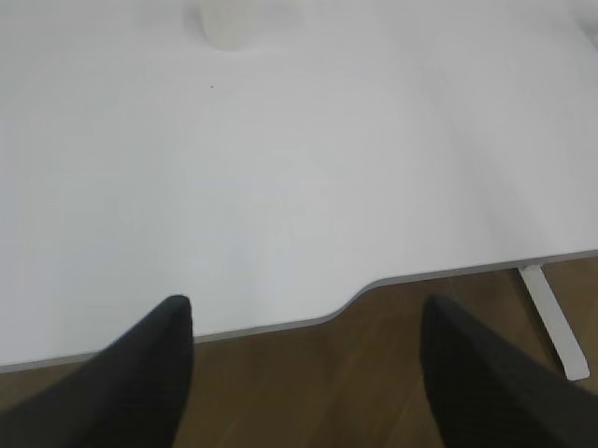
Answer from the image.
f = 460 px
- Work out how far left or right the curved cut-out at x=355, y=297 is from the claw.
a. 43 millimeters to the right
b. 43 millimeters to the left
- a
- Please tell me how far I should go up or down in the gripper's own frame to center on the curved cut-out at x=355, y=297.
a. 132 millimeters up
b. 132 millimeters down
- b
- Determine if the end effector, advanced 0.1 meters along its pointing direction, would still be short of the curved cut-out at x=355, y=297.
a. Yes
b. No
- a
